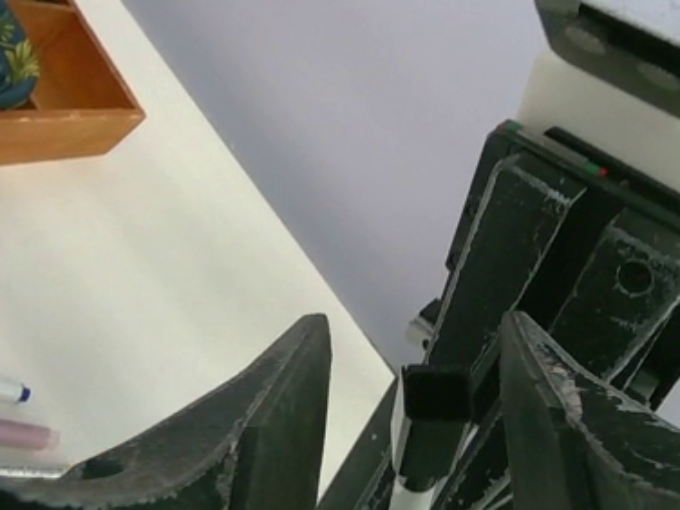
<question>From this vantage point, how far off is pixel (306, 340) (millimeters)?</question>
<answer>125 millimeters</answer>
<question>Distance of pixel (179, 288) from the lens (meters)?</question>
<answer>0.50 meters</answer>
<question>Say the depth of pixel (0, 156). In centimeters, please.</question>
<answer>43 centimeters</answer>
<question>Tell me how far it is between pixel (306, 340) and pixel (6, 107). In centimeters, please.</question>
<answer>33 centimeters</answer>
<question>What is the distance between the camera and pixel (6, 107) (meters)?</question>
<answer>0.39 meters</answer>
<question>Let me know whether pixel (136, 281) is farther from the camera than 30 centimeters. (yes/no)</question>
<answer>Yes</answer>
